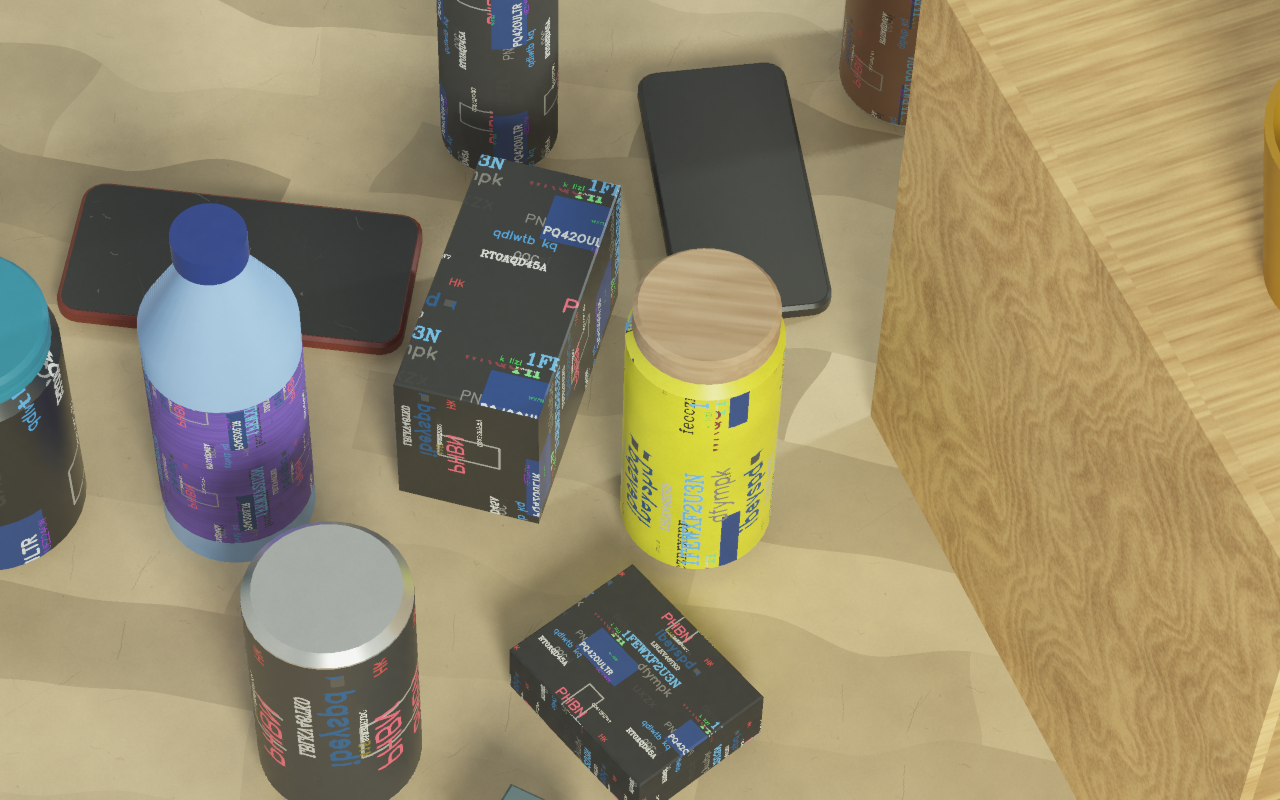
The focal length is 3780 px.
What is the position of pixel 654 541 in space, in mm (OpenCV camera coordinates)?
(6, 59, 1571)

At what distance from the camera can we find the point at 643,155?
5.620 ft

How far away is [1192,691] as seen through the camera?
1.363 m

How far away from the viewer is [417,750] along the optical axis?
1.515 m

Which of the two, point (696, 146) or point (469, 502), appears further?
point (696, 146)

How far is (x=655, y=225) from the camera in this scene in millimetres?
1690

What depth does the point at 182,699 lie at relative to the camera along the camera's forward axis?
5.066ft

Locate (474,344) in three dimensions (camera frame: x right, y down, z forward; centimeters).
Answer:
(-6.8, -2.3, 155.3)

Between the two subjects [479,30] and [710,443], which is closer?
[710,443]

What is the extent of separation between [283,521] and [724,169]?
0.896 ft

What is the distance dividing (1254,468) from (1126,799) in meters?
0.239

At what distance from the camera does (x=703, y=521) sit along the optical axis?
1549 millimetres

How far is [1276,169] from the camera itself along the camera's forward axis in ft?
4.086

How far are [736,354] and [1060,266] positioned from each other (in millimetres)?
160

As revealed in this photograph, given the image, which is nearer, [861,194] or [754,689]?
[754,689]

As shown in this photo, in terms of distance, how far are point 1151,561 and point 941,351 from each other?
0.599 feet

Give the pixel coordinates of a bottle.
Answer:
(226,391)

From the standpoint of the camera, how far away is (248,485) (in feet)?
5.045
